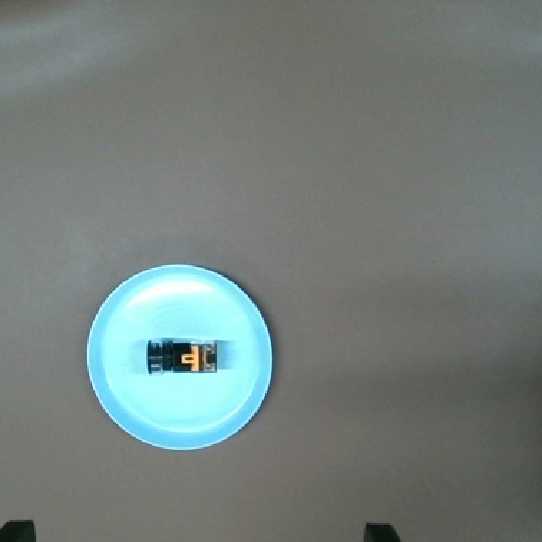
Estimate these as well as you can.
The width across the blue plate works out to 18 cm.
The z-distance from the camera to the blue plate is 57 cm.
